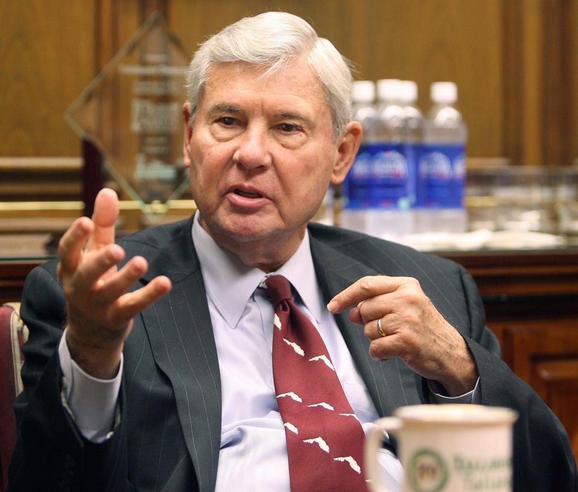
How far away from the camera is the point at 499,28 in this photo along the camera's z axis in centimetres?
610

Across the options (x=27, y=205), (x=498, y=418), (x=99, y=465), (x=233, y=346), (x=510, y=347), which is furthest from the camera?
(x=27, y=205)

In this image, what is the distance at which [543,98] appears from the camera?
6.16 meters

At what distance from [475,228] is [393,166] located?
0.68 meters

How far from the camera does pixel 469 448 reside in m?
1.30

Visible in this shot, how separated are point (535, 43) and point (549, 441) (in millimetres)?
3714

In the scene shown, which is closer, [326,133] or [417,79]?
[326,133]

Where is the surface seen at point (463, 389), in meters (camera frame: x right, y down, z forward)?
(0.29, 0.23, 2.58)

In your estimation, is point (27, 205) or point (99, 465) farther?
point (27, 205)

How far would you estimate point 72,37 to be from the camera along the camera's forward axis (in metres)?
5.24

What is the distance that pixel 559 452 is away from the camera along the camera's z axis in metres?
2.61

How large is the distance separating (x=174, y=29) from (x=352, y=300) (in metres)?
3.43

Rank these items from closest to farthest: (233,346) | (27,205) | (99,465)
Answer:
(99,465) → (233,346) → (27,205)

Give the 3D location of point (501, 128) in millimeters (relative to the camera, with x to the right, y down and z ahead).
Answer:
(831, -459, 6168)

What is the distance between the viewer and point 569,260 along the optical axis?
3.88m

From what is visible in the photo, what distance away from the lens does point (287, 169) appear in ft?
9.93

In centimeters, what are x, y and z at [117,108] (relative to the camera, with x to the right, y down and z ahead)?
(-45, -36, 416)

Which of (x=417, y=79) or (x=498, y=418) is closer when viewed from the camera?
(x=498, y=418)

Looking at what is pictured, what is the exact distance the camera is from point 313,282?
324 centimetres

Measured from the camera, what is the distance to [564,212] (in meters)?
5.24

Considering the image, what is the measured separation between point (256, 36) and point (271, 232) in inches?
15.3

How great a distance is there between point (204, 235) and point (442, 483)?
186cm

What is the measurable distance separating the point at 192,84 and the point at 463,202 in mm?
1921
